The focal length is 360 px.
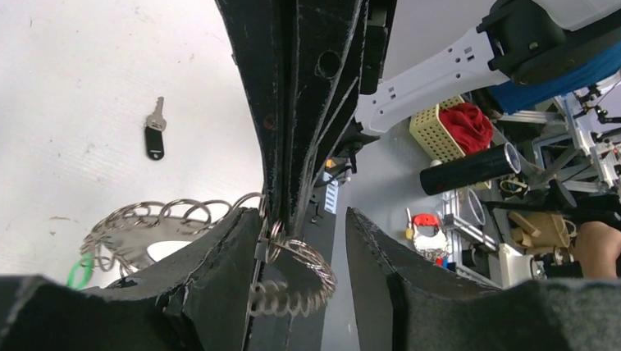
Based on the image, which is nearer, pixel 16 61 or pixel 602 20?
pixel 602 20

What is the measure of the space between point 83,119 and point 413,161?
0.711 metres

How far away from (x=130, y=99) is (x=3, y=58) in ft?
0.426

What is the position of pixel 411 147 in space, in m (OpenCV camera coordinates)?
(0.254, -0.072, 0.903)

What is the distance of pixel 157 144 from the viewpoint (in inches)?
17.99

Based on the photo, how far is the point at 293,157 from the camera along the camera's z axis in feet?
0.488

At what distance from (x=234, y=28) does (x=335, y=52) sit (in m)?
0.037

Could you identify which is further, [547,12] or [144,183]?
[144,183]

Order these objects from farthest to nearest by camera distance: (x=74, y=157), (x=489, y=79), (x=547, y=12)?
(x=489, y=79) > (x=74, y=157) > (x=547, y=12)

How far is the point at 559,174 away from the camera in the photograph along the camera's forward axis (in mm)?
3371

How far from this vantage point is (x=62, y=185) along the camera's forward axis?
37.6cm

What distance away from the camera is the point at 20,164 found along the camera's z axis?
35.7cm

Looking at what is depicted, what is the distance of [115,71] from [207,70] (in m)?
0.136

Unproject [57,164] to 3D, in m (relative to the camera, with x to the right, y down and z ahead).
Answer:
(-0.275, -0.012, 0.378)

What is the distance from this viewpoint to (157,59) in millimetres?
494

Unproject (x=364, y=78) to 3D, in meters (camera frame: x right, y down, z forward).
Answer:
(0.027, -0.049, 0.180)

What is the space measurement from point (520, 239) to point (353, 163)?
354.7cm

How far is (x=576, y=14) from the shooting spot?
1.106 feet

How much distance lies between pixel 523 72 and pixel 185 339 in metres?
0.444

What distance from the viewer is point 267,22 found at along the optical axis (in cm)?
12.4

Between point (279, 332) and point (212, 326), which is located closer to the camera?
point (212, 326)

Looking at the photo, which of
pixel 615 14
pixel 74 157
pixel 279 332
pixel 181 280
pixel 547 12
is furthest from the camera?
pixel 279 332

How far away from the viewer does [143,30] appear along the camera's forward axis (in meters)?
0.491
